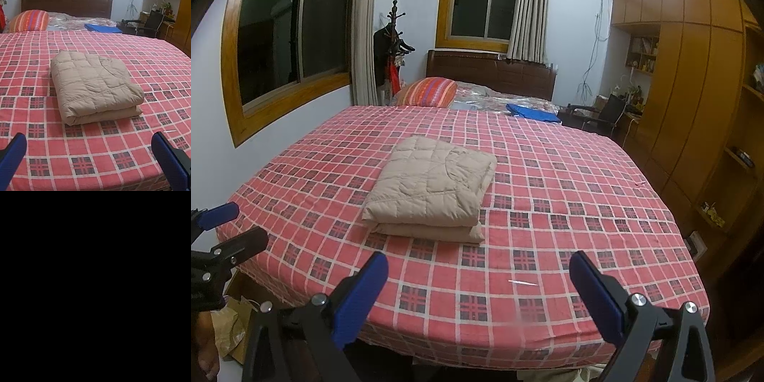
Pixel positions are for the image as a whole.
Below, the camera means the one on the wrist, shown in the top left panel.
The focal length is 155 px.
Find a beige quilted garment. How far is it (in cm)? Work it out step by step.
Pixel: (95, 85)
Endpoints: (54, 89), (130, 79)
Apparent size = sqrt((130 - 54)^2 + (89 - 79)^2) = 77 px
Physical size: about 21.6 cm
Depth = focal length * physical size / apparent size = 155 * 21.6 / 77 = 43.5 cm
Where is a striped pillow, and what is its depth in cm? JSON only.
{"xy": [31, 21], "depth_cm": 151.0}
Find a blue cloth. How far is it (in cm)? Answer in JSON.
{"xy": [102, 28], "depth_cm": 203.5}
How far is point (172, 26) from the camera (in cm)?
211.6
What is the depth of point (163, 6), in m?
2.809
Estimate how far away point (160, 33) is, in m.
2.387
